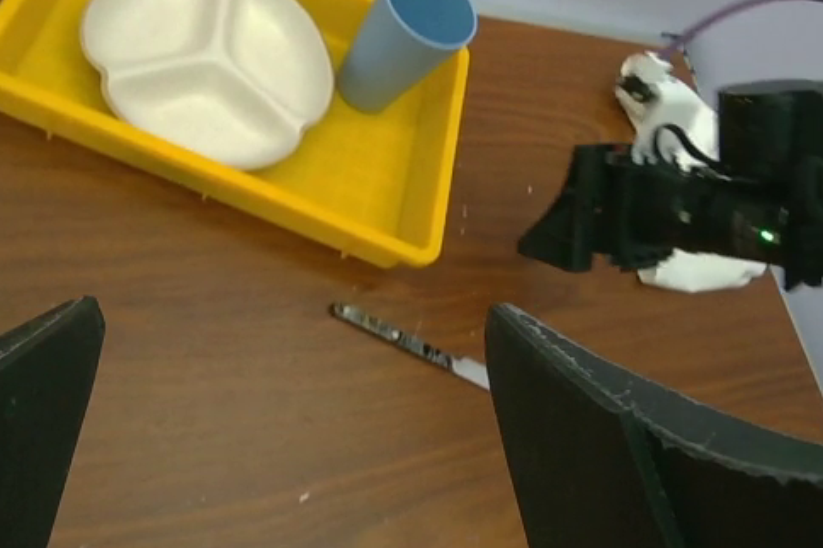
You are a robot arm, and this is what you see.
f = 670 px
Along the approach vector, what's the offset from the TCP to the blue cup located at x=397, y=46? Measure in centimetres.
37.4 cm.
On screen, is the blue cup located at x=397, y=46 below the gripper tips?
No.
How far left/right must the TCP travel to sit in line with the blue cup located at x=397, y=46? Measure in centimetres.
6.7 cm to the right.
